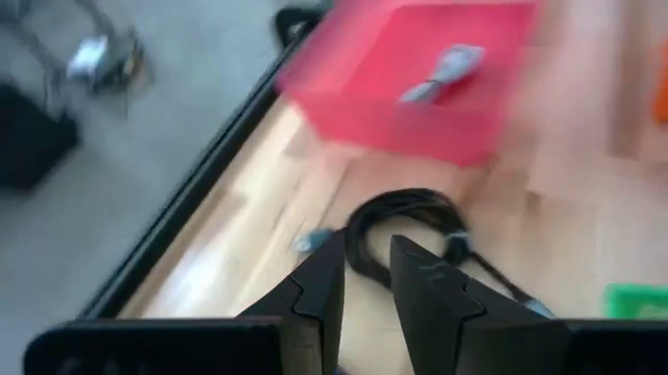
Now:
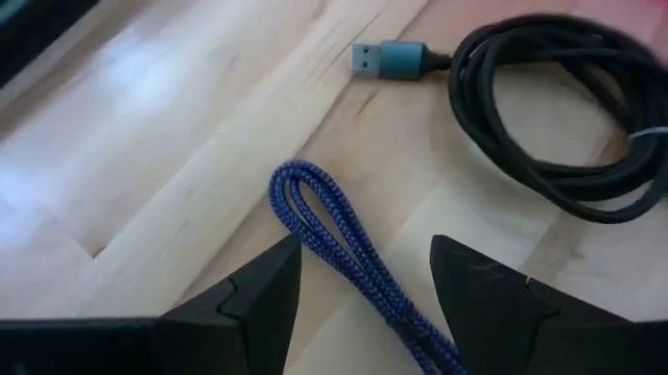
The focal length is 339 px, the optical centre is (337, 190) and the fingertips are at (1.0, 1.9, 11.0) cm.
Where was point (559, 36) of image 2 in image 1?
[393, 202]
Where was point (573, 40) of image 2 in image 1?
[403, 201]
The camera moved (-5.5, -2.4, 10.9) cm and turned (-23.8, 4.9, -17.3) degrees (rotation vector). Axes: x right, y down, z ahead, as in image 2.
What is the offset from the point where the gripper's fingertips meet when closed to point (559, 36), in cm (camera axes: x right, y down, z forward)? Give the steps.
In image 1: (393, 202)
Lens distortion: small
Corrected for the turn = (393, 202) rotated by (23.8, -4.9, 17.3) degrees = (382, 71)
Shift in x = 382 - 559 = -177 px
Pixels from centre = 382 - 337 = 45 px
Depth = (focal length * move right - pixels from centre * move ahead) / shift = (339 * (-5.5) - 45 * 10.9) / (-177) = (-1864.5 - 490.5) / (-177) = -2355 / (-177) = 13.3 cm
Right of the camera ≈ 8.9 cm
Down from the camera ≈ -6.1 cm
From the fingertips = (right, down, depth) - fingertips = (8.9, -6.1, 13.3) - (1.0, 1.9, 11.0) = (7.9, -8.0, 2.3) cm
Between the fingers? no
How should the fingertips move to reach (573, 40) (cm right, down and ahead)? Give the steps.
In image 1: (403, 201)
Lens distortion: small
Corrected for the turn = (403, 201) rotated by (23.8, -4.9, 17.3) degrees = (392, 73)
Shift in x = 392 - 573 = -181 px
Pixels from centre = 392 - 337 = 55 px
Depth = (focal length * move right - pixels from centre * move ahead) / shift = (339 * (-5.5) - 55 * 10.9) / (-181) = (-1864.5 - 599.5) / (-181) = -2464 / (-181) = 13.6 cm
Right of the camera ≈ 9.6 cm
Down from the camera ≈ -6.1 cm
From the fingertips = (right, down, depth) - fingertips = (9.6, -6.1, 13.6) - (1.0, 1.9, 11.0) = (8.6, -8.0, 2.6) cm
Between the fingers? no
